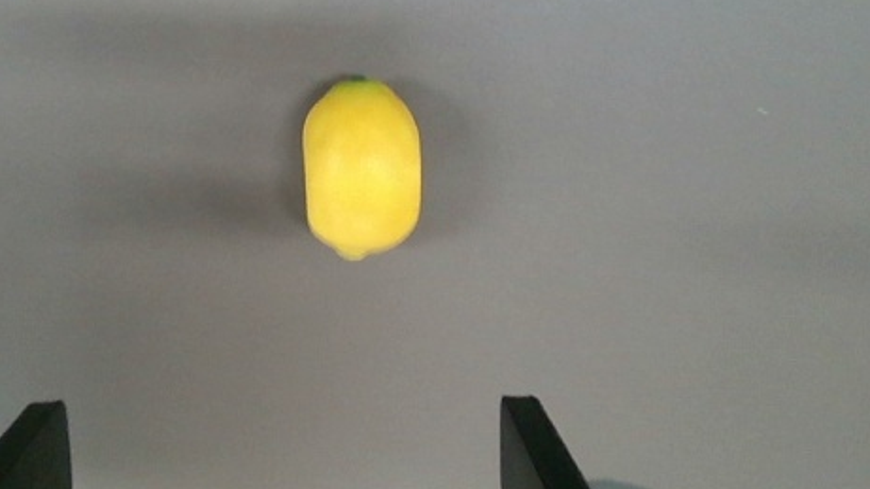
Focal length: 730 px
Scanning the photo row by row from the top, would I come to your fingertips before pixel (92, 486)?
yes
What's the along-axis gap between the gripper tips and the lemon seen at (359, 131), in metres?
0.181 metres
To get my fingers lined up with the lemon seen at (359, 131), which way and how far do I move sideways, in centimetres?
2.5 centimetres to the right
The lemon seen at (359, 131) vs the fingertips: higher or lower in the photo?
higher
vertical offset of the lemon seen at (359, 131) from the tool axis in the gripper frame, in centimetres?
4.5 centimetres up
